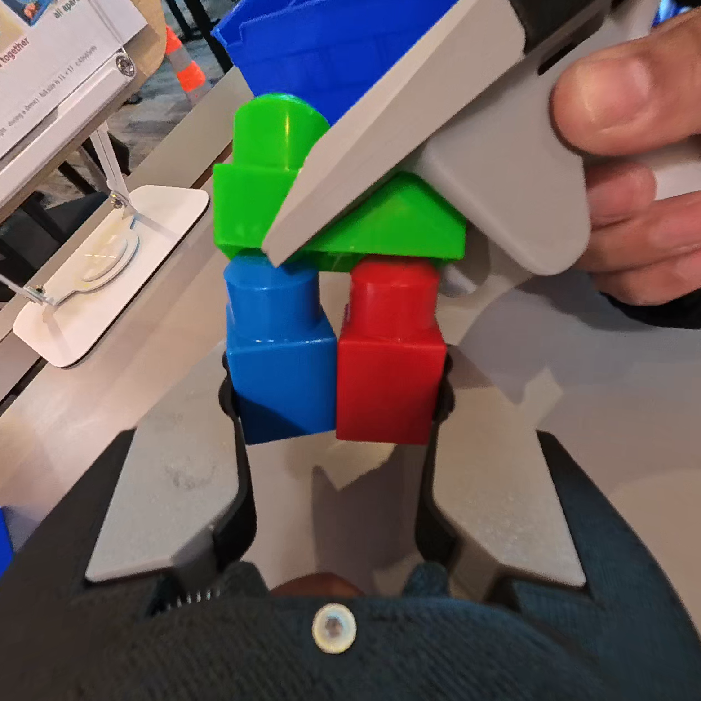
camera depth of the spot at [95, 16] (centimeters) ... 26
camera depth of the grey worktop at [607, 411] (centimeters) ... 16
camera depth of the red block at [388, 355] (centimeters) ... 10
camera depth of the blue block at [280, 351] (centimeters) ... 10
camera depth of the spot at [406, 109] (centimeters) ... 8
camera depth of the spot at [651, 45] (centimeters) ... 8
